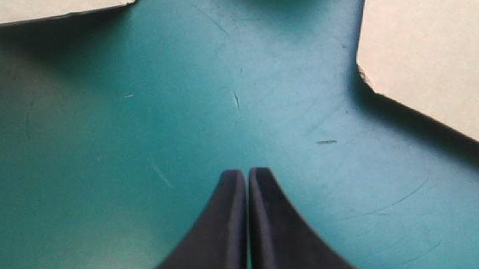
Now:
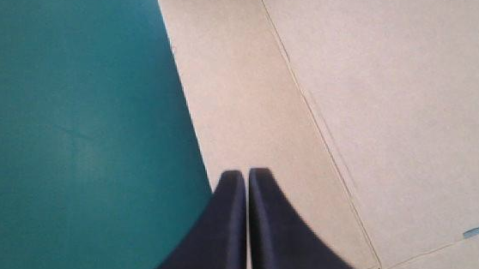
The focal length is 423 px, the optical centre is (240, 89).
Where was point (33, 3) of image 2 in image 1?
out of view
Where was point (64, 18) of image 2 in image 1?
out of view
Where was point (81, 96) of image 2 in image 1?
out of view
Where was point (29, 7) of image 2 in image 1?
out of view
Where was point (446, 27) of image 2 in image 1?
out of view
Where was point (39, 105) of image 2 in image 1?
out of view
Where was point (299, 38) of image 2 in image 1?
out of view
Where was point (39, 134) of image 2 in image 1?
out of view
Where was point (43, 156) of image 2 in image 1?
out of view
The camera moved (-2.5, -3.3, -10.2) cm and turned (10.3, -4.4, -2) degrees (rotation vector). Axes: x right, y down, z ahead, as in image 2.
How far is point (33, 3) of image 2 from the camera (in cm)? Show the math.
Match in image 1: out of view, so can't triangulate
Depth ~ 46.6 cm
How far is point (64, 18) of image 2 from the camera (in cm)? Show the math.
Match in image 1: out of view, so can't triangulate
Depth ~ 45.0 cm
